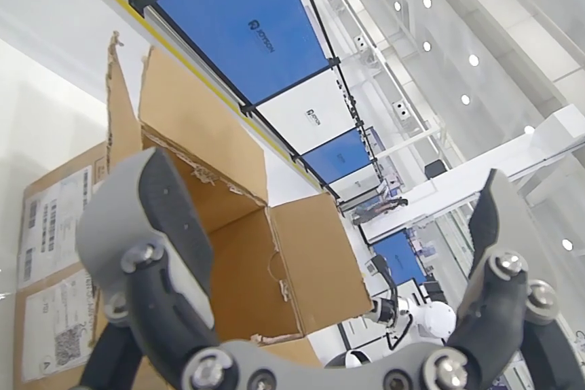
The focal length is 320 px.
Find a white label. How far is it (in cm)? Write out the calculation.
Pixel: (60, 314)
Edge pixels: (56, 372), (61, 281)
Apparent size = √((61 - 56)² + (372 - 281)²) = 91 px
Physical size ≈ 7.4 cm
Distance from the camera = focal length × physical size / apparent size = 320 × 7.4 / 91 = 26.0 cm
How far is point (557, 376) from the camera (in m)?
0.069
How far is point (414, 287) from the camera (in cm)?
312.3
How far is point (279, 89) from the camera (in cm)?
334.1
